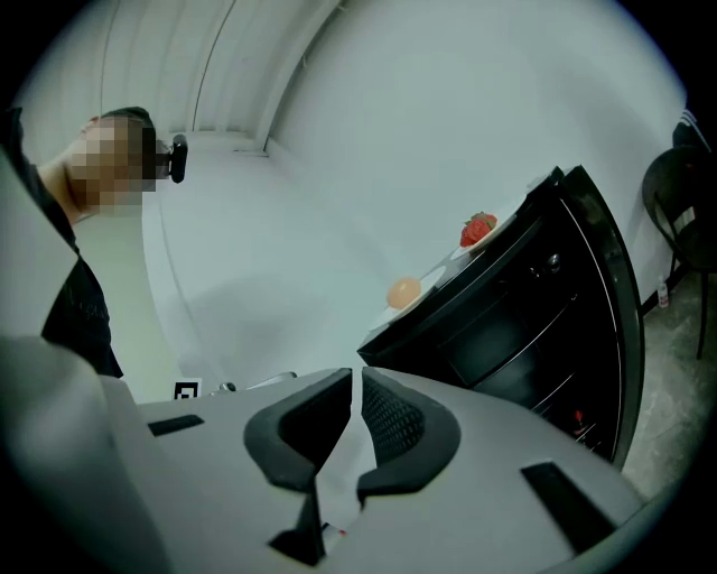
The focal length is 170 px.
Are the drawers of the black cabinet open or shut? They look shut.
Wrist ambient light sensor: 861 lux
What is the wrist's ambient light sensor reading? 861 lux
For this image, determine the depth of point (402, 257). Approximately 38.8in.
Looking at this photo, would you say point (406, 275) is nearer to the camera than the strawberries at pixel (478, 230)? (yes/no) no
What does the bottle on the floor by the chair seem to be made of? It seems to be made of clear plastic.
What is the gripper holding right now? The gripper doesn't appear to be holding anything.
